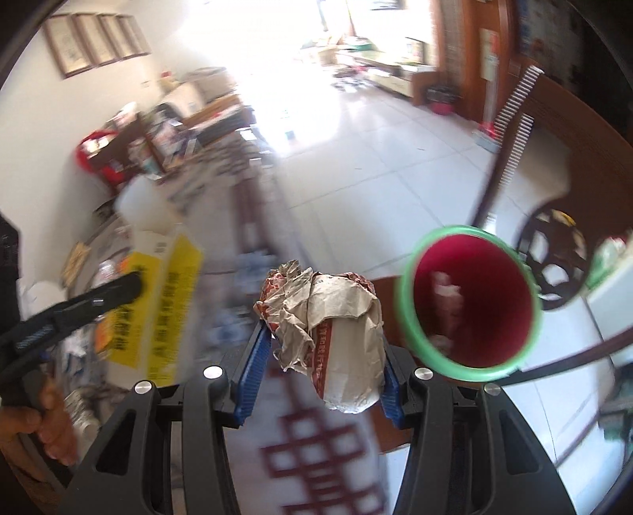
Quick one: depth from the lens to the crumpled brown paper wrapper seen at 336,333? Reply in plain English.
Its depth is about 86mm.
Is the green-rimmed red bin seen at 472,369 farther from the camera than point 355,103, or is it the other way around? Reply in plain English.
I'd go with point 355,103.
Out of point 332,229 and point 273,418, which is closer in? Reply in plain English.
Point 273,418 is nearer.
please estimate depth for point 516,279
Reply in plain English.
320mm or so.
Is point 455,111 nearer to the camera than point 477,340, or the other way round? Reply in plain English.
Point 477,340 is closer to the camera.
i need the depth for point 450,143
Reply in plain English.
1474mm from the camera.
